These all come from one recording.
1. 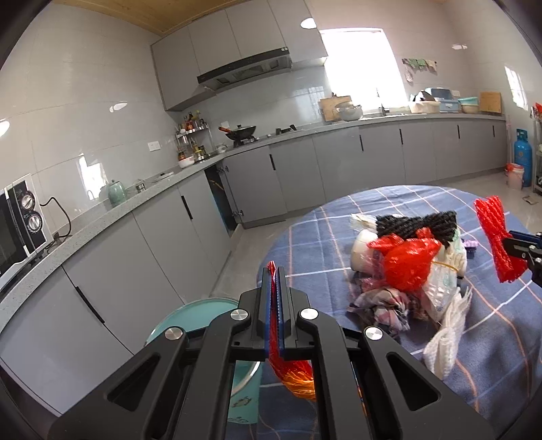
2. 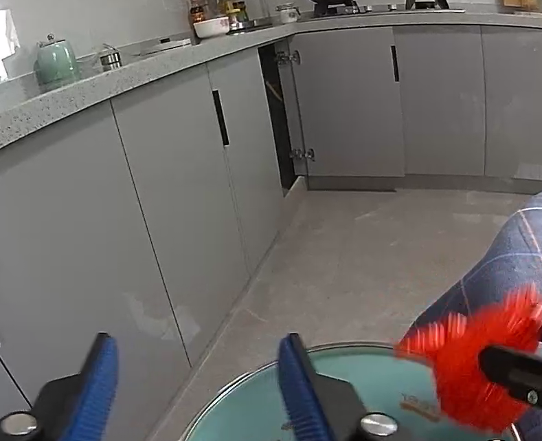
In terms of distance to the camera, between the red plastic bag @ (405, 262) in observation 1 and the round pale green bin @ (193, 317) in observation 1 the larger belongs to the round pale green bin.
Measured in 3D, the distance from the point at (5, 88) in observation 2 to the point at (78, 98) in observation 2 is seventy centimetres.
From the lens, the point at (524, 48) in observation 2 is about one hundred forty-three centimetres away.
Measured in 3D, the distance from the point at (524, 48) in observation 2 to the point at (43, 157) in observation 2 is one hundred seventy-seven centimetres.
